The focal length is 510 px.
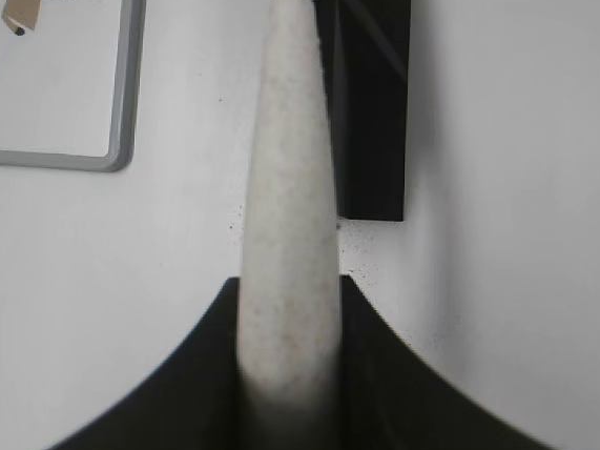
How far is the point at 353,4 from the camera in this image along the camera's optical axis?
0.190m

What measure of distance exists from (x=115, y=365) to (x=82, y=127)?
144mm

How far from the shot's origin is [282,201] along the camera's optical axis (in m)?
0.093

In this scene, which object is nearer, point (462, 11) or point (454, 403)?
point (454, 403)

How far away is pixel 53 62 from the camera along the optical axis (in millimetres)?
313

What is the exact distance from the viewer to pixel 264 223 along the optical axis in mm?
93

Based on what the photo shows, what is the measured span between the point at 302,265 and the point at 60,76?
28.4 centimetres

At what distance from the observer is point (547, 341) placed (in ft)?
0.906

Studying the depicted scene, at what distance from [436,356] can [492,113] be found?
0.136 metres

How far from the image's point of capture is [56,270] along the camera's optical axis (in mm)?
318

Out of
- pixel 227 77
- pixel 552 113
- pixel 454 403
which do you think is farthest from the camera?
pixel 227 77

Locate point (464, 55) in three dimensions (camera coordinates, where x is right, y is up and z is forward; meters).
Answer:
(0.090, 0.093, 0.282)

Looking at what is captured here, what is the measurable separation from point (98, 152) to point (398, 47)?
18.6 cm

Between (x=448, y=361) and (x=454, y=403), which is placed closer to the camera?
(x=454, y=403)

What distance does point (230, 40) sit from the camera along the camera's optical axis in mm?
303

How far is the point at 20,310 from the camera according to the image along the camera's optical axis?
0.322 meters

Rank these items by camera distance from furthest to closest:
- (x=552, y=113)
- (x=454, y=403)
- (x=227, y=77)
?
1. (x=227, y=77)
2. (x=552, y=113)
3. (x=454, y=403)

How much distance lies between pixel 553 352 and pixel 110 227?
0.848ft

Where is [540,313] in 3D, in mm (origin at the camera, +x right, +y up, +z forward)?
(127, -47, 276)

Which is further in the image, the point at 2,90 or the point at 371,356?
the point at 2,90

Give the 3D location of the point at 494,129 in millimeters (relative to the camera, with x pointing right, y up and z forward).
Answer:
(105, 52, 280)

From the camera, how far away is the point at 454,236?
0.283 metres

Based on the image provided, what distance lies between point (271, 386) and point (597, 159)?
25.5 centimetres
